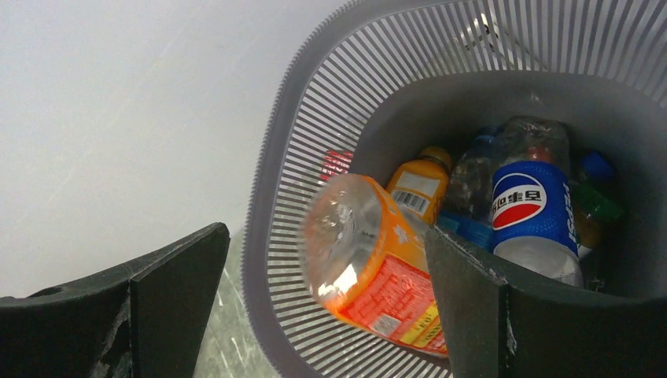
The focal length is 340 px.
Gripper needs to go left or right to reach the blue label at (531,210)? Reply in plain English.
The blue label at (531,210)? right.

The blue label at (531,210) — how far ahead of the fingertips along the approach axis (mm)? A rough figure will do. Reply in plain English.
I'd say 67 millimetres.

What's the fingertip-to-target distance if the target is the orange bottle at (420,180) (mm)? A rough figure will do. Reply in plain English.
About 205 millimetres from the orange bottle at (420,180).

